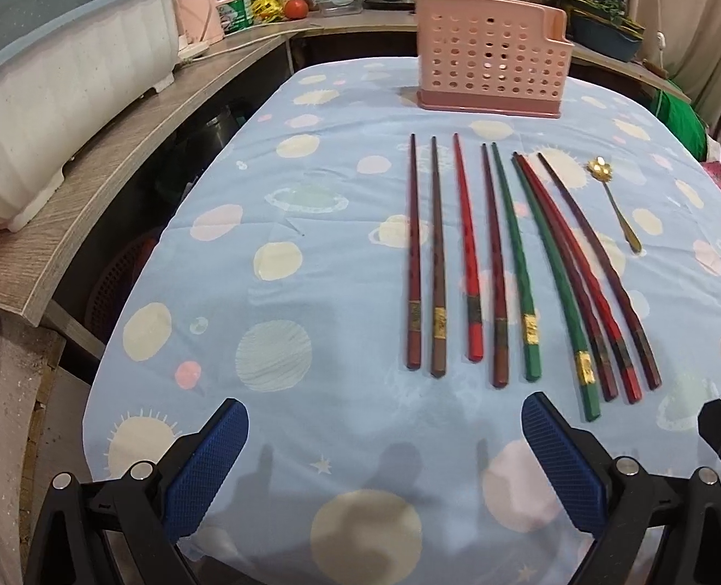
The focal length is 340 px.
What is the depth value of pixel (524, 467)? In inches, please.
5.3

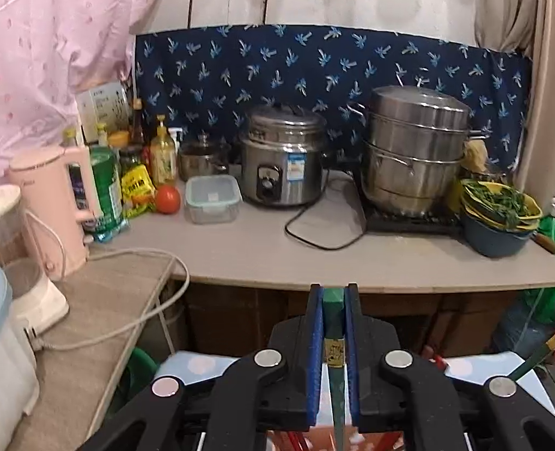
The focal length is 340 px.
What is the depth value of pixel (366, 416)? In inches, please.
2.5

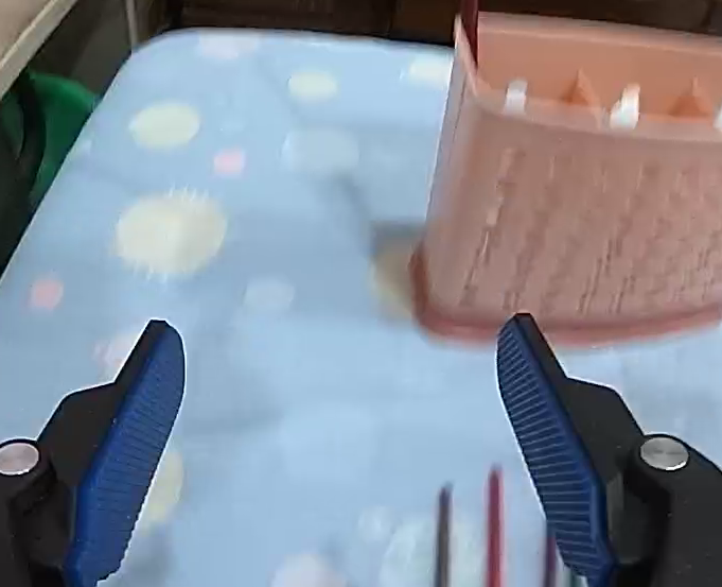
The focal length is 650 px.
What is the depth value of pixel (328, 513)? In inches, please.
10.7

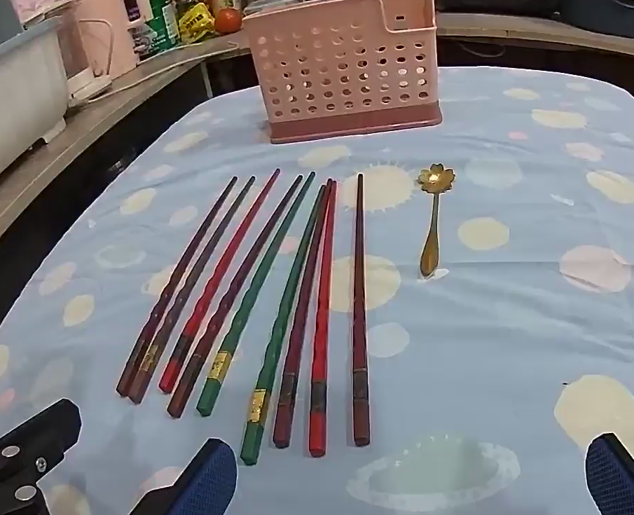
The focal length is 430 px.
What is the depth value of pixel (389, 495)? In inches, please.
6.5

